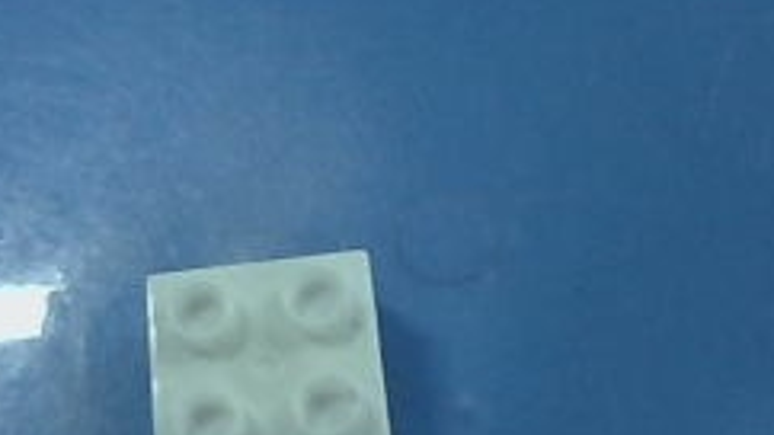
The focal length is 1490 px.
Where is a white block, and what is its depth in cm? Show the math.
Pixel: (270, 404)
Endpoints: (154, 401), (382, 374)
Apparent span = √((382 - 154)² + (401 - 374)²) = 230 px
Physical span ≈ 3.1 cm
Distance = focal length · physical span / apparent span = 1490 · 3.1 / 230 = 20.1 cm
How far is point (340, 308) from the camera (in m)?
0.209
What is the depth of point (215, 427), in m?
0.202
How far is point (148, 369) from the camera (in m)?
0.227
